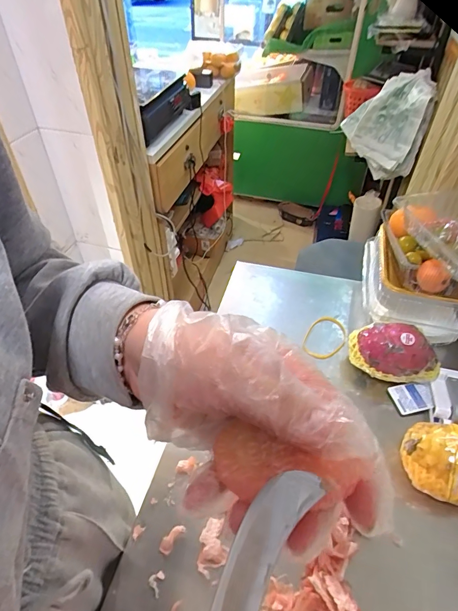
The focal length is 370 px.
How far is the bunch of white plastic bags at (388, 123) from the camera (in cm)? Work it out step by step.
Edge pixels: (356, 154), (435, 82)
True span: about 37.7 cm
Span in pixels = sqrt((435 - 356)^2 + (154 - 82)^2) = 107 px
Depth = focal length * true span / span in pixels = 370 * 37.7 / 107 = 130.4 cm
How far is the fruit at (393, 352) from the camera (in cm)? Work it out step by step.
Edge pixels: (347, 352), (435, 353)
True span: about 13.1 cm
Span in pixels = sqrt((435 - 347)^2 + (353 - 352)^2) = 88 px
Depth = focal length * true span / span in pixels = 370 * 13.1 / 88 = 55.1 cm
